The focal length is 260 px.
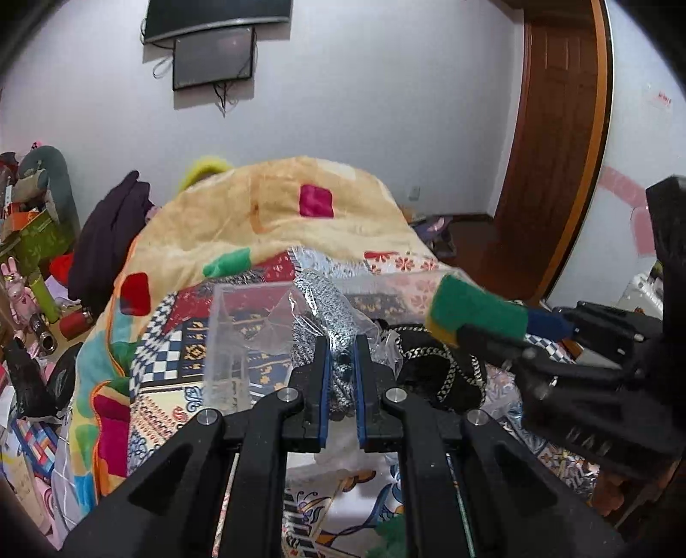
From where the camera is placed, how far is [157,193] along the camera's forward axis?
1127mm

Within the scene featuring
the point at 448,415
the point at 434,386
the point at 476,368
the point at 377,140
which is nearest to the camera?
the point at 448,415

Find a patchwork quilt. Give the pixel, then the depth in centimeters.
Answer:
[180,344], 24.8 centimeters

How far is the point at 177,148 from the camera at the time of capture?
1.040 meters

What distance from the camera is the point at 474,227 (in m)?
2.012

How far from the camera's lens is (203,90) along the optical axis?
3.004 feet

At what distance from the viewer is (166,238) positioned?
51.9 cm

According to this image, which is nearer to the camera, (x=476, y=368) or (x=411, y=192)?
(x=476, y=368)

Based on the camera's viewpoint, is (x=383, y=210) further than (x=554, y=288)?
No

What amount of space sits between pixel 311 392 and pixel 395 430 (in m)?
0.030

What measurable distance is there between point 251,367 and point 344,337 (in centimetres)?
15.8

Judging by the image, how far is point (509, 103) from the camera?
57.73 inches

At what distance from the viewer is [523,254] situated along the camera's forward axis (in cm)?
178.1

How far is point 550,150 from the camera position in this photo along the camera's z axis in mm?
1298

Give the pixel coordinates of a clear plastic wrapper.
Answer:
(326,309)

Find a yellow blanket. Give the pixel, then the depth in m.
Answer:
(300, 215), 0.601 m

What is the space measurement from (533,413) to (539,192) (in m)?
2.141

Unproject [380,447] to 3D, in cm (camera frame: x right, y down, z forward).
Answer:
(1.1, 5.0, 6.5)

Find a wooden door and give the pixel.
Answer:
(558,150)

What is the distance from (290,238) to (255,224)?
0.111m

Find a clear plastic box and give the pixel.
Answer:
(227, 344)

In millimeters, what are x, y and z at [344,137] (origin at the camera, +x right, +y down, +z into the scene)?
(9, -787, 1338)
